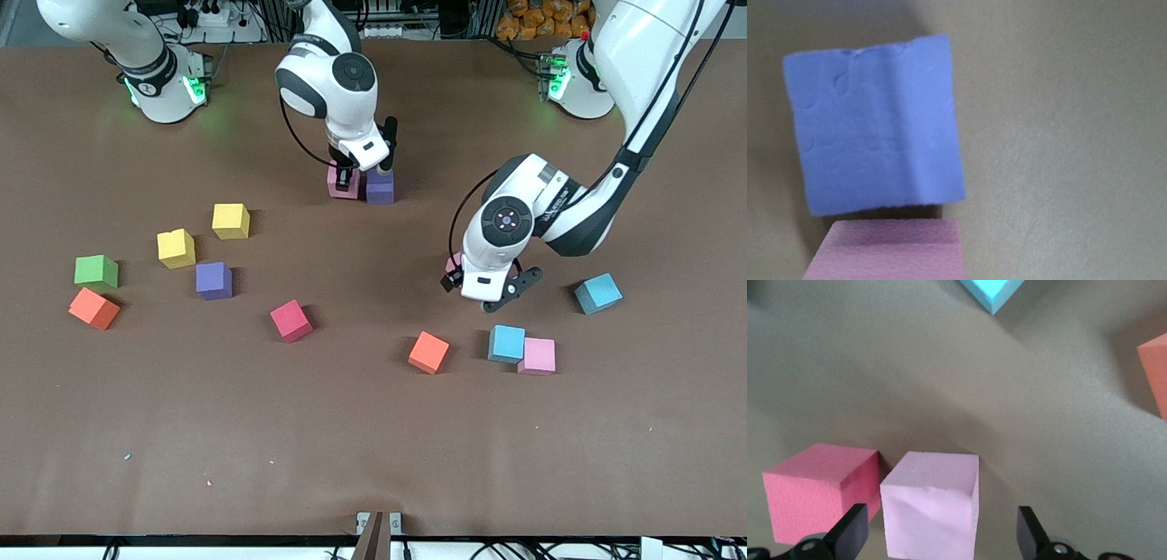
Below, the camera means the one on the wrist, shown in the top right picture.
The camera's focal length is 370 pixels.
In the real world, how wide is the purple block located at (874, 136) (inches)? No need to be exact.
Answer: 2 inches
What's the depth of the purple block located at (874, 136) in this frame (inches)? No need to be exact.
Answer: 5 inches
